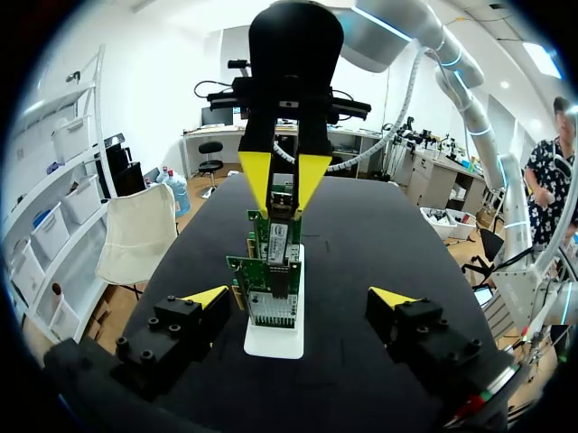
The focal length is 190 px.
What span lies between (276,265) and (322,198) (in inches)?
17.90

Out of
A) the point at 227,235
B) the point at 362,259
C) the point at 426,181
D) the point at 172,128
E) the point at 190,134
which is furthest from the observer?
the point at 190,134

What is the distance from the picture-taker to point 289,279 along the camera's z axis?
0.505 feet

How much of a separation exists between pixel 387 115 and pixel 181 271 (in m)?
3.249

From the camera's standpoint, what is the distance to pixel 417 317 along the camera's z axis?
0.203ft

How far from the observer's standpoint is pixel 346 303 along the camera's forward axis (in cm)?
28.2

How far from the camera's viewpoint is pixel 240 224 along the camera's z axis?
0.449 meters

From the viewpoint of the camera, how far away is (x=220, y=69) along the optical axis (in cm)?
219.4

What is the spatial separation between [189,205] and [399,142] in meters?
2.647

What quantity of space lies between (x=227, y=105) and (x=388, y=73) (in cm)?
322.6

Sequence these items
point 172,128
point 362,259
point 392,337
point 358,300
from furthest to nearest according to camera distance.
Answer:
point 172,128 > point 362,259 > point 358,300 > point 392,337

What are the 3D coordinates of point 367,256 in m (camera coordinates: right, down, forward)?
(0.145, 0.075, 0.374)

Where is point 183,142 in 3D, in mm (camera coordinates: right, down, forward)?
(-1693, -1157, 2288)

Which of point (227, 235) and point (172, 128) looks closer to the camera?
point (227, 235)

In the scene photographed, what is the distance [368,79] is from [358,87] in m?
0.221

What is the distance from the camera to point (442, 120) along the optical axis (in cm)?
218.1

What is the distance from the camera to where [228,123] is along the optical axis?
2.696 m

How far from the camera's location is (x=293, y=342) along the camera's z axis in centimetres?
22.1

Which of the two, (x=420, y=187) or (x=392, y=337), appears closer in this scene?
(x=392, y=337)

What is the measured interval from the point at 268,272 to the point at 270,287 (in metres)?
0.020

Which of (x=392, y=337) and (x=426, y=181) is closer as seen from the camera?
(x=392, y=337)

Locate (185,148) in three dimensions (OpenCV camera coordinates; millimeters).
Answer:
(-1684, -1088, 2350)

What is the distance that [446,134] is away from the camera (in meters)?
2.087
